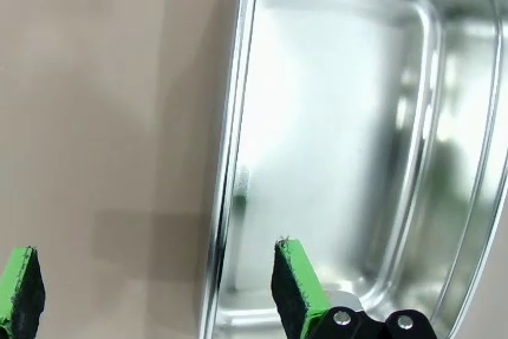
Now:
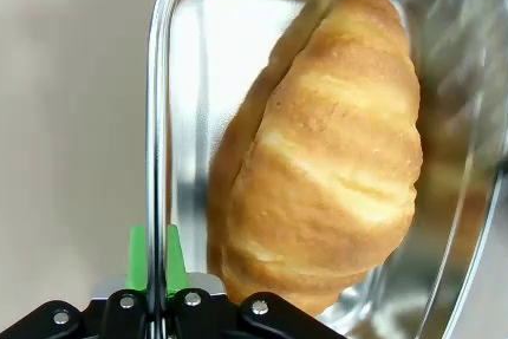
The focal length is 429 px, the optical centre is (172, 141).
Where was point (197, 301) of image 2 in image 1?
on the gripper
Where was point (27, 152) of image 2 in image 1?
[161, 200]
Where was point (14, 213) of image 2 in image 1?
[127, 280]
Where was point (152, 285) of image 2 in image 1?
on the gripper
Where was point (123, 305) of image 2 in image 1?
on the gripper
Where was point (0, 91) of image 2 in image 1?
[132, 105]
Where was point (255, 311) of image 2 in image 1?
on the gripper
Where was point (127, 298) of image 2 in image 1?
on the gripper
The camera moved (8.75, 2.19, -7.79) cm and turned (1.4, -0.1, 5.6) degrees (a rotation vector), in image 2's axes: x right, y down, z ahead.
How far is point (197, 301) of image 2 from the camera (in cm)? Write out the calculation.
Same point in image 1: it moves with the camera, so can't triangulate
Estimated depth ≈ 10.7 cm
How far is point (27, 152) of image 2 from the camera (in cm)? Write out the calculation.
Same point in image 1: (161, 200)
Lens distortion: too large to triangulate
Estimated depth ≈ 25.4 cm
